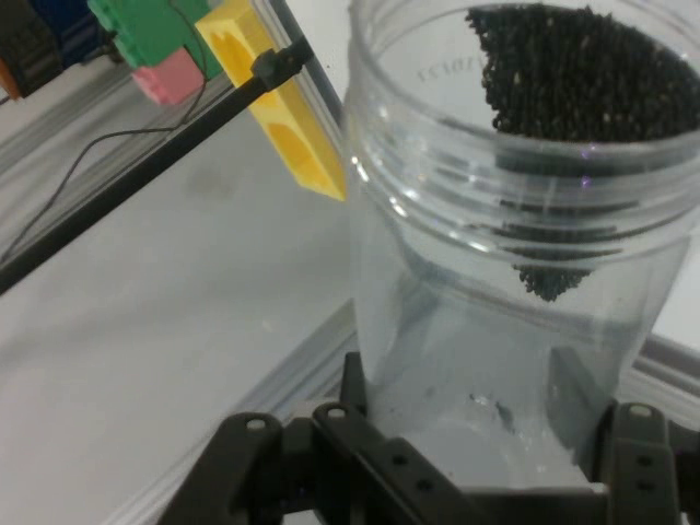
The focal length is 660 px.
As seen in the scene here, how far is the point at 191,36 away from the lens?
211.1 centimetres

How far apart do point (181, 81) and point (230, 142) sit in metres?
0.50

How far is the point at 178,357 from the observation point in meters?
1.19

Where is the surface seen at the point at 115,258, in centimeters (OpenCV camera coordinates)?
(-55.1, -0.8, 156.2)

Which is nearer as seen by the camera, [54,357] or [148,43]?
[54,357]

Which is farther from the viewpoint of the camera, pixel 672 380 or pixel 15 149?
pixel 15 149

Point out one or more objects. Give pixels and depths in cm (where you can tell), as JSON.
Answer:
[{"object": "jar", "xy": [438, 328]}, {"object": "yellow block", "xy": [284, 121], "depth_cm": 90.6}, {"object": "granules", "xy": [579, 78]}]

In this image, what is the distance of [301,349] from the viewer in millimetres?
976

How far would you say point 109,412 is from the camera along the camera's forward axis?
3.770ft

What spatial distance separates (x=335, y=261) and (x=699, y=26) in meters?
0.90

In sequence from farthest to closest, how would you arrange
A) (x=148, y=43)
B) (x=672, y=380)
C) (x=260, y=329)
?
(x=148, y=43) → (x=260, y=329) → (x=672, y=380)

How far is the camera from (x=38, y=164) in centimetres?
252.8

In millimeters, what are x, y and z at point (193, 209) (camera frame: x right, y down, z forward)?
(-376, -126, 1586)

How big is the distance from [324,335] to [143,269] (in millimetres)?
653

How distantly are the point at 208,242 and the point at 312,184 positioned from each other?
0.51 meters

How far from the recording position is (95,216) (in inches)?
26.38

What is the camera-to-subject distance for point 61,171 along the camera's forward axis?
7.688ft

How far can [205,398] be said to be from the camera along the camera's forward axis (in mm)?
1077
